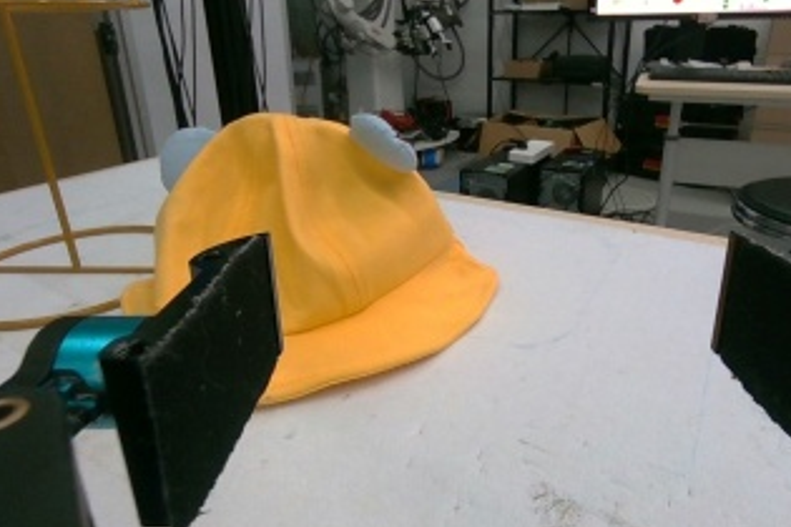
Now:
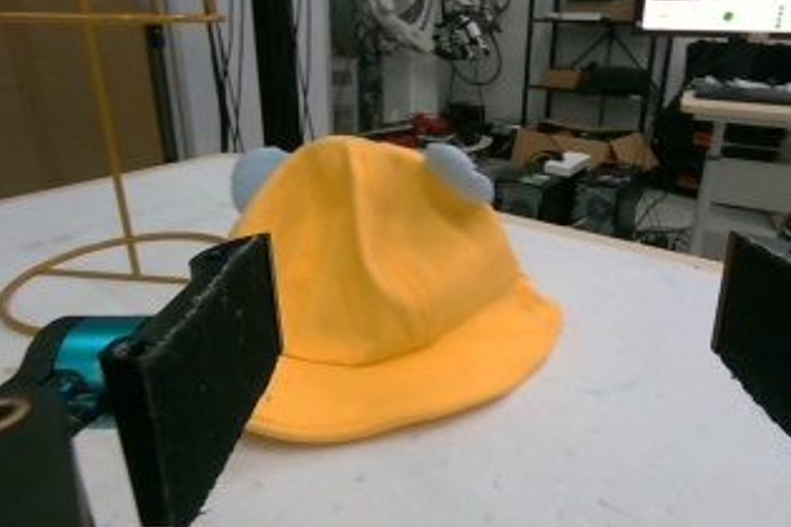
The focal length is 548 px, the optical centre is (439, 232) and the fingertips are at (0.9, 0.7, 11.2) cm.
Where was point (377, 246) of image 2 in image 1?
[305, 217]
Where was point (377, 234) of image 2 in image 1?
[305, 206]
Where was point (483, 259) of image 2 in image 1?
[414, 226]
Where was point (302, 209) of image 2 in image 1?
[231, 186]
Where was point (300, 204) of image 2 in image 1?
[228, 181]
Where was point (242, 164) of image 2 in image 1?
[170, 144]
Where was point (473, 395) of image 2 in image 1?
[404, 355]
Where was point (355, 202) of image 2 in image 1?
[281, 175]
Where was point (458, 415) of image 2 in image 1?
[389, 373]
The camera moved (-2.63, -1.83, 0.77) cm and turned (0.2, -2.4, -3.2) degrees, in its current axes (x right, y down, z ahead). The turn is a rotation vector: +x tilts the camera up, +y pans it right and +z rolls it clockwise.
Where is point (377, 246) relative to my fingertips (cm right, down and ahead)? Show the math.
Same point in image 1: (305, 217)
Lens distortion: small
Corrected for the turn = (305, 217) rotated by (-0.2, 2.4, 3.2) degrees = (330, 212)
Shift in x = 330 - 377 = -47 px
Pixels from centre = 330 - 439 = -109 px
Depth = (focal length · move right - pixels from centre · move ahead) / shift = (548 · (-2.63) - (-109) · 0.77) / (-47) = (-1441.24 - (-83.93)) / (-47) = -1357.31 / (-47) = 28.9 cm
Right of the camera = (x - centre x) · depth / focal length = (377 - 439) · 28.9 / 548 = -3.3 cm
Down from the camera = (y - centre y) · depth / focal length = (246 - 232) · 28.9 / 548 = 0.7 cm
From the fingertips = (right, down, depth) - fingertips = (-3.3, 0.7, 28.9) - (0.9, 0.7, 11.2) = (-4.2, 0.0, 17.7) cm
Between the fingers? no
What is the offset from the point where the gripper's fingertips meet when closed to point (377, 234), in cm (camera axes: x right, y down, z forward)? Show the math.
Same point in image 1: (305, 206)
Lens distortion: small
Corrected for the turn = (305, 206) rotated by (-0.2, 2.4, 3.2) degrees = (331, 201)
Shift in x = 331 - 377 = -46 px
Pixels from centre = 331 - 439 = -108 px
Depth = (focal length · move right - pixels from centre · move ahead) / shift = (548 · (-2.63) - (-108) · 0.77) / (-46) = (-1441.24 - (-83.16)) / (-46) = -1358.08 / (-46) = 29.5 cm
Right of the camera = (x - centre x) · depth / focal length = (377 - 439) · 29.5 / 548 = -3.3 cm
Down from the camera = (y - centre y) · depth / focal length = (234 - 232) · 29.5 / 548 = 0.1 cm
From the fingertips = (right, down, depth) - fingertips = (-3.3, 0.1, 29.5) - (0.9, 0.7, 11.2) = (-4.2, -0.6, 18.3) cm
Between the fingers? no
